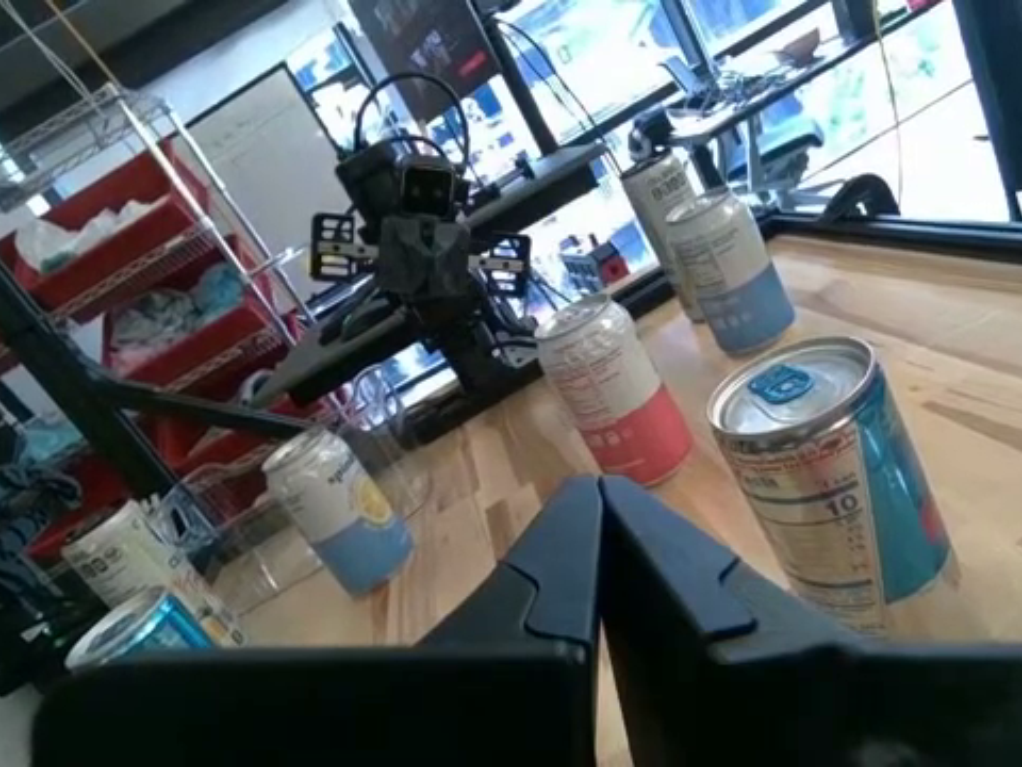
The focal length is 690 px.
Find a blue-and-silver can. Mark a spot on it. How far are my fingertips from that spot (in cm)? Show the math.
Where the fingertips would meet: pixel (607, 503), depth ≈ 10.9 cm
Blue-and-silver can: pixel (812, 437), depth ≈ 19.0 cm
Ahead = object depth - fingertip depth = 19.0 - 10.9 = 8.1 cm
Right of the fingertips ≈ 6.4 cm
Down from the fingertips ≈ -0.4 cm
Distance = sqrt(ahead^2 + right^2 + down^2) = sqrt(8.1^2 + 6.4^2 + (-0.4)^2) = 10.3 cm
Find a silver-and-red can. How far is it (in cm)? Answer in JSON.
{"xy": [656, 182], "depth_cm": 60.9}
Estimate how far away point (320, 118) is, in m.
2.957
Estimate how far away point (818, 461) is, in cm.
19.2
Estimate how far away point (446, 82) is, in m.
1.257
